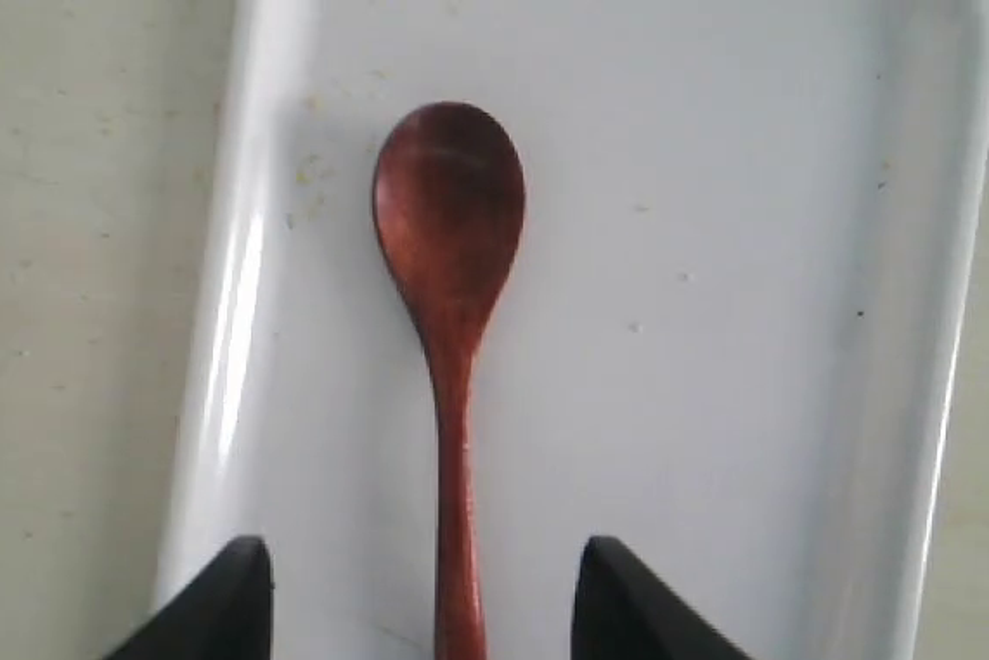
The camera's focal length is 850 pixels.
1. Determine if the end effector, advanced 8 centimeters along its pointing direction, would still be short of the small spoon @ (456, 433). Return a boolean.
True
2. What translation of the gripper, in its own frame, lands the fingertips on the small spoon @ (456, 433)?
0.9 centimeters to the right; 2.6 centimeters down; 11.6 centimeters forward
